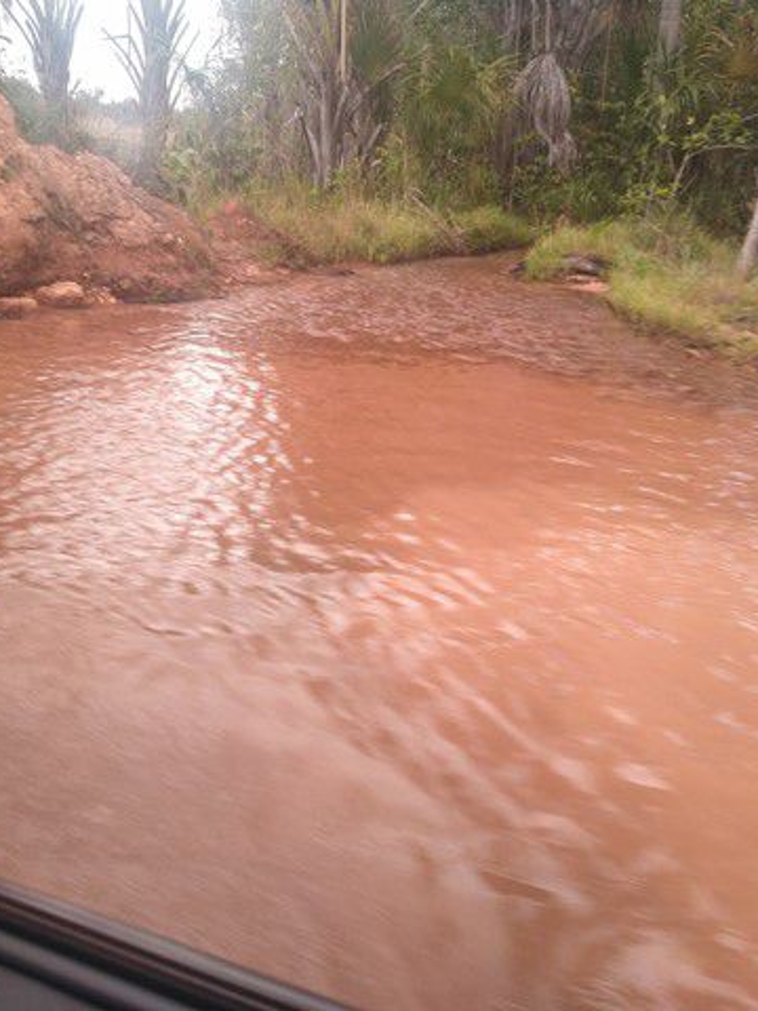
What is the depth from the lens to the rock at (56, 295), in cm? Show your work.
Opposite edges: (33, 296), (86, 292)
Physical size across the line of sight ≈ 34.6 cm
Size in pixels = √((86 - 33)² + (296 - 292)²) = 53 px
Focal length ≈ 830 px
Depth = focal length · physical size / size in pixels = 830 · 34.6 / 53 = 541.8 cm
